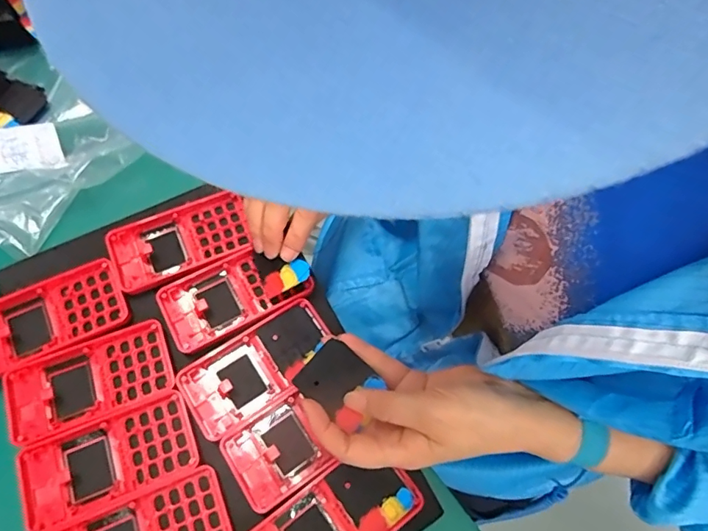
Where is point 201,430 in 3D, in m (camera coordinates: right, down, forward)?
(-0.117, 0.126, 0.363)

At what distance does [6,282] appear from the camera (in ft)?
1.352

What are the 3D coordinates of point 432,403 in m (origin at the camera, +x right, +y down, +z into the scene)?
(0.048, 0.085, 0.296)

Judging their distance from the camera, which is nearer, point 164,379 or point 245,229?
point 164,379

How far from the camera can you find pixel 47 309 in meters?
0.400

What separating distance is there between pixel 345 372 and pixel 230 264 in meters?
0.152

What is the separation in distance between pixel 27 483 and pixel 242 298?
0.666 ft

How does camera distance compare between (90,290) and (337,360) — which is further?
(90,290)

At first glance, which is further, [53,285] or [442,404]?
[53,285]

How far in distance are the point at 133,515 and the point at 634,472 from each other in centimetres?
35.1

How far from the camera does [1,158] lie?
0.464 meters

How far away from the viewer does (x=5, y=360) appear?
0.382 m

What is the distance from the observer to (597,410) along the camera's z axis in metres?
0.282

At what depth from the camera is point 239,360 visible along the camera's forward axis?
0.390 meters

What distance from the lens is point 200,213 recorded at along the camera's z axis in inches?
17.30

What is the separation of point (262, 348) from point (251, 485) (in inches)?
4.03

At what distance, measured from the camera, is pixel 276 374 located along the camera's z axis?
385 millimetres

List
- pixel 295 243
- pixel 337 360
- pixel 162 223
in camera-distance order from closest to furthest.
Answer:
pixel 337 360 → pixel 295 243 → pixel 162 223

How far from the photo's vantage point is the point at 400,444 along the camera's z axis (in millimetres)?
307

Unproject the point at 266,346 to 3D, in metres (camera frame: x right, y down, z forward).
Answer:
(-0.072, 0.066, 0.389)

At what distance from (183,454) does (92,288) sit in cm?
16.4

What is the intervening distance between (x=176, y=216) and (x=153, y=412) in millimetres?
171

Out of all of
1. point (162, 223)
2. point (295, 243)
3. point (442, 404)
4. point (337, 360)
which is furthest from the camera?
point (162, 223)
